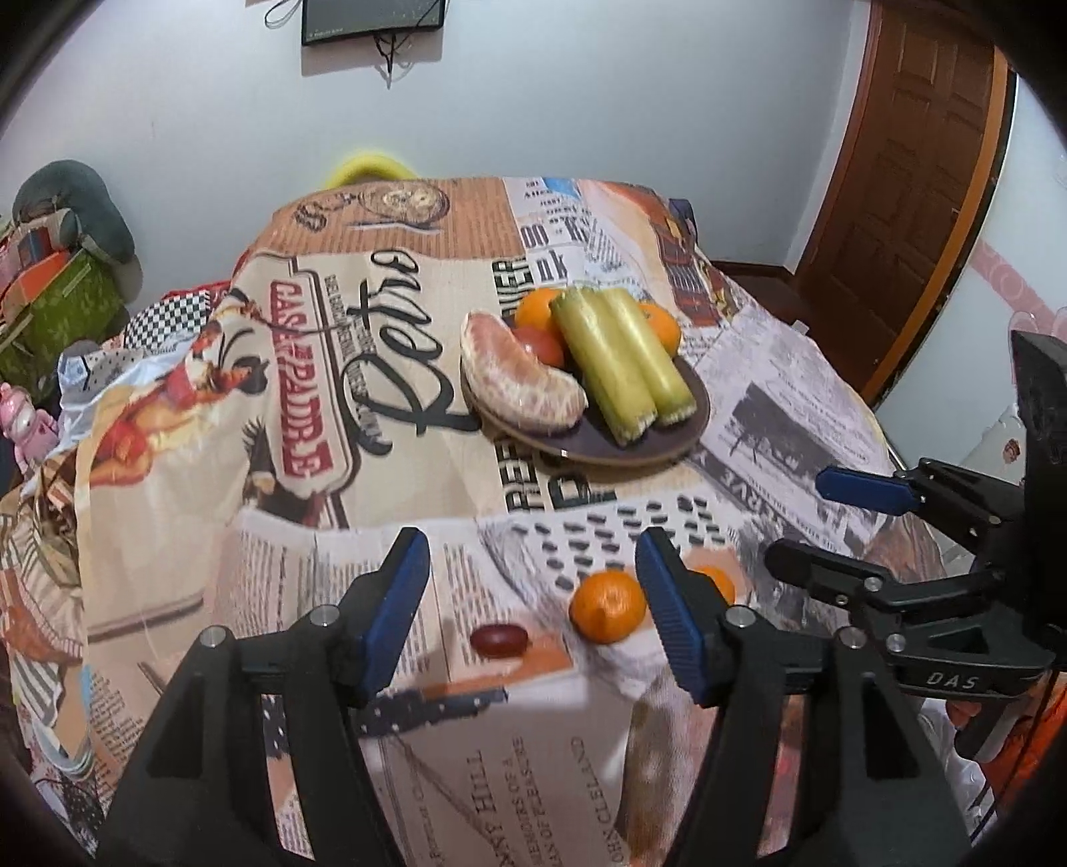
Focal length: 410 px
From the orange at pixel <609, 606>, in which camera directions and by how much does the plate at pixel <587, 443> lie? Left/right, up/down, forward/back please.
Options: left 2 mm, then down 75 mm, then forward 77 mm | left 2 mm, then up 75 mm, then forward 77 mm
left 2 mm, then up 75 mm, then forward 77 mm
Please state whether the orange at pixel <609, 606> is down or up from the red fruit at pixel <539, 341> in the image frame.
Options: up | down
down
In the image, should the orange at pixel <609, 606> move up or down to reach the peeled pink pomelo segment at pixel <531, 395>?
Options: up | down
up
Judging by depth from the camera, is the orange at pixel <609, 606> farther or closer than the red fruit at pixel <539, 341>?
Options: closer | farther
closer
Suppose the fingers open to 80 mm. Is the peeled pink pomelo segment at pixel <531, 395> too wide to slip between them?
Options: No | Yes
No
